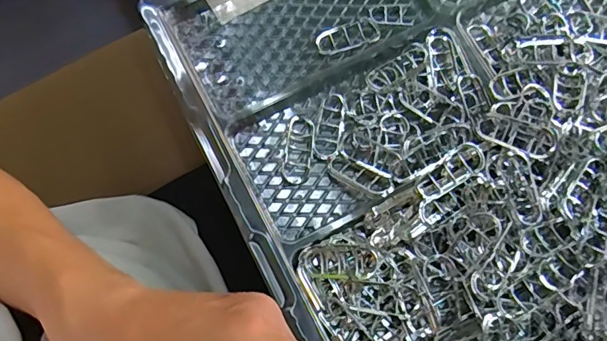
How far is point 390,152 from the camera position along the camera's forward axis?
0.351 m

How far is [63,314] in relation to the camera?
242mm

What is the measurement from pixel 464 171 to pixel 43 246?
0.922 feet

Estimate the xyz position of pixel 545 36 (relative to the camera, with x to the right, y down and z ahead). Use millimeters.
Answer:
(188, -105, 362)

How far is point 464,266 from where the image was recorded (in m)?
0.324

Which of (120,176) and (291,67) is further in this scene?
(120,176)

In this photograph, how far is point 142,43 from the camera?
50.7 cm

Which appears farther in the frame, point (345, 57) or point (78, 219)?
point (78, 219)

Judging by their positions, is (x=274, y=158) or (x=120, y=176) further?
(x=120, y=176)

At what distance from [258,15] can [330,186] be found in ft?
0.510

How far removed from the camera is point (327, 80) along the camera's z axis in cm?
36.9

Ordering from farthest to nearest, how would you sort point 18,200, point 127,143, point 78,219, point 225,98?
point 127,143 > point 78,219 > point 225,98 > point 18,200

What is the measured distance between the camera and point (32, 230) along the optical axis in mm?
289

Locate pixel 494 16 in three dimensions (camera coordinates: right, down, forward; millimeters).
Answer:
(159, -128, 386)

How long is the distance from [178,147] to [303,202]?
0.815ft

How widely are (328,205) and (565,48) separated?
21.8 cm

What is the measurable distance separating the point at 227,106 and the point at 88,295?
174 millimetres

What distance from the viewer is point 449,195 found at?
1.096 ft

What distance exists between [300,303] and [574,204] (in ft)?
0.659

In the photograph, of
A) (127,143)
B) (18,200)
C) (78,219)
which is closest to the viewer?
(18,200)

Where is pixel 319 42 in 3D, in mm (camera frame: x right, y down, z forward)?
(13, -104, 378)

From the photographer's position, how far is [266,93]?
14.50 inches

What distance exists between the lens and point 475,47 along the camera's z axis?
373 mm
